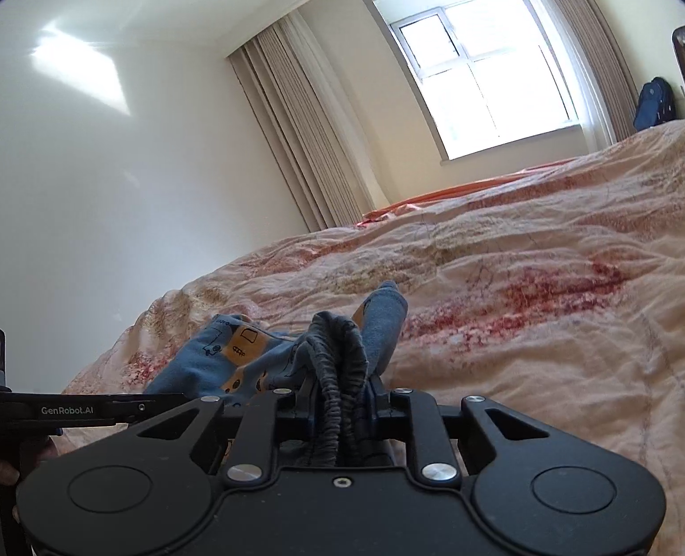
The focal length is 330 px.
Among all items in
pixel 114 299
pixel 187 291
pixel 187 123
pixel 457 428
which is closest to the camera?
pixel 457 428

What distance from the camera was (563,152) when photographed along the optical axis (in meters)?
2.070

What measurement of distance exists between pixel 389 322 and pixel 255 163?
272.5 cm

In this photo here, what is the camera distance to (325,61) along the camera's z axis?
95.18 inches

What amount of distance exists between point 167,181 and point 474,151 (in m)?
2.221

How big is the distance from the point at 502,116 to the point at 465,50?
78.2cm

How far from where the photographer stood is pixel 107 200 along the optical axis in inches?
54.84

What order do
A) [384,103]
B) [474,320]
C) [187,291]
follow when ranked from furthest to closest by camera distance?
1. [384,103]
2. [187,291]
3. [474,320]

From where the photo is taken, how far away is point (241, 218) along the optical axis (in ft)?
7.576

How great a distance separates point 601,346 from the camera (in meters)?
0.161

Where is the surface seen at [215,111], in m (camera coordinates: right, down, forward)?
(-1.007, -1.341, 2.272)

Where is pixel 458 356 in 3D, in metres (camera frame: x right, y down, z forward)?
(0.083, 0.056, 0.224)

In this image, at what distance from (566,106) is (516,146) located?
3.464 ft

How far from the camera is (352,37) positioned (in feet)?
7.551

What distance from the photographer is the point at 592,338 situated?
17.1cm

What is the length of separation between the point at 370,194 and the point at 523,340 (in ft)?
8.366

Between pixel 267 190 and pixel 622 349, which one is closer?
pixel 622 349

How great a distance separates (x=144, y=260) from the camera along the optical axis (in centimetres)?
154.5

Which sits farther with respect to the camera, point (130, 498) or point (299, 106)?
point (299, 106)

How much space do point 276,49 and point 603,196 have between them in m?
2.968

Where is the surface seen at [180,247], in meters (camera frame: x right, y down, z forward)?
(-0.951, -0.191, 1.782)

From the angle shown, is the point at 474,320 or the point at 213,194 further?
the point at 213,194

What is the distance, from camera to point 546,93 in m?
2.422
